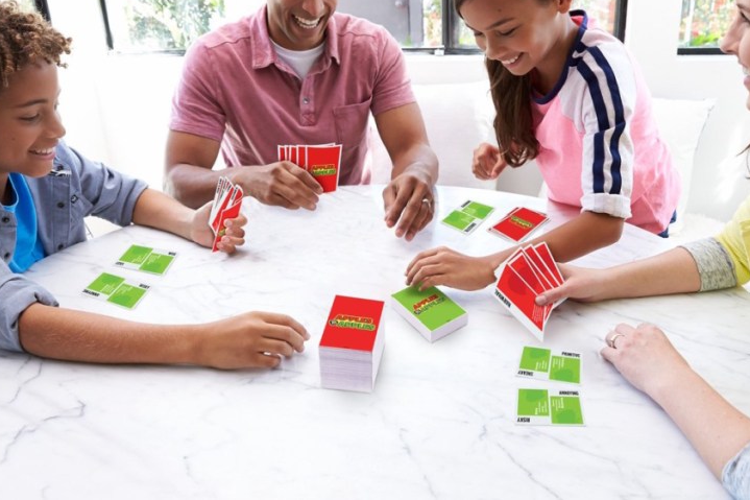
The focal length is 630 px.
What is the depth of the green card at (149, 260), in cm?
143.1
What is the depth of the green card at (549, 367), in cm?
105.1
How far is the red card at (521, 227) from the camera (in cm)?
155.0
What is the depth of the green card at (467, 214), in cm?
161.5
